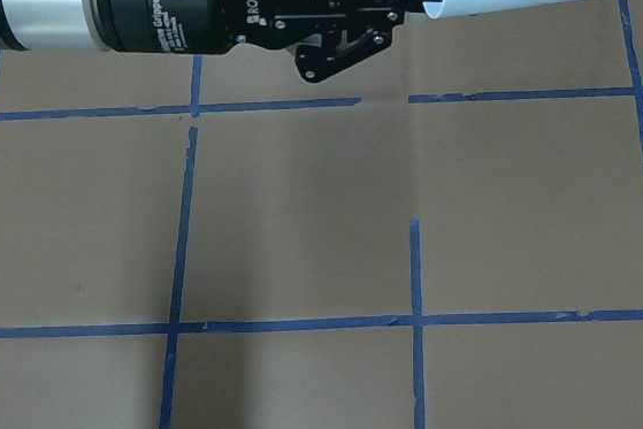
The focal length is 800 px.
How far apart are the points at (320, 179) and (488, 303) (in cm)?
21.7
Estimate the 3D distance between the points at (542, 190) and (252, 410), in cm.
35.9
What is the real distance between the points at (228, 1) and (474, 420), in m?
0.51
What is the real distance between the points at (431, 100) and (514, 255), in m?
0.19
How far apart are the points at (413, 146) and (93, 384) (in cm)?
39.4
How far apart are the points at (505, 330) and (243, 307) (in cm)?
25.9
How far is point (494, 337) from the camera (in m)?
0.78
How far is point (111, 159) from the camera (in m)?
0.87
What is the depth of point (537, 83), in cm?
88.2
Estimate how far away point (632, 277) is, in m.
0.79
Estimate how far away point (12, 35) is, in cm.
38.8
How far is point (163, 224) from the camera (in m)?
0.84
